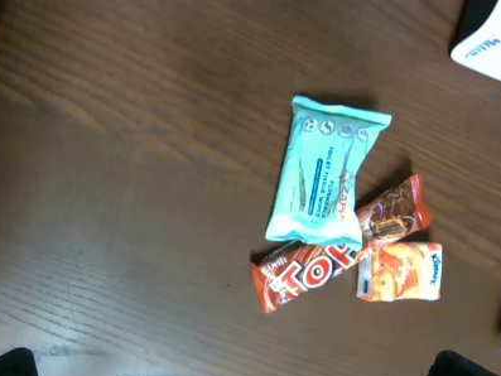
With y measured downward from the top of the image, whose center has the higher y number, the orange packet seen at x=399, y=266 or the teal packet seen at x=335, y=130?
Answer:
the orange packet
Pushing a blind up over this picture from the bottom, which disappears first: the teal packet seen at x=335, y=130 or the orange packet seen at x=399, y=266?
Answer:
the orange packet
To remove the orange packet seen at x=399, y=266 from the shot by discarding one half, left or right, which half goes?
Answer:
right
